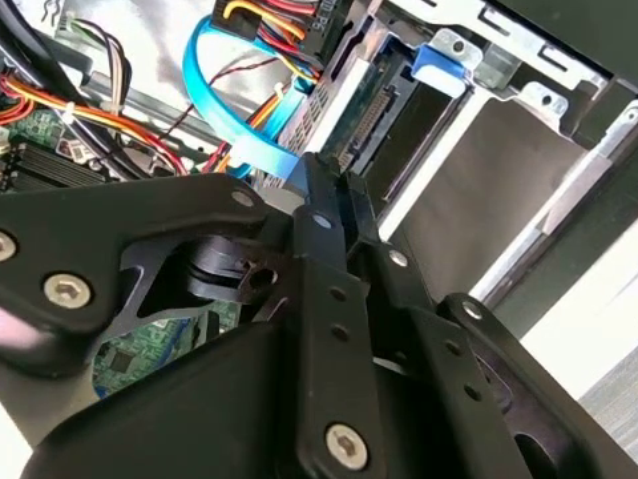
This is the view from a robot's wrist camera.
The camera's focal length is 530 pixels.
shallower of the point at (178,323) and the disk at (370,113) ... disk at (370,113)
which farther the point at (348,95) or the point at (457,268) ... point at (457,268)
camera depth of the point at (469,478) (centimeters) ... 7.1
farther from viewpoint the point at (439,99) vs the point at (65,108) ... point at (65,108)
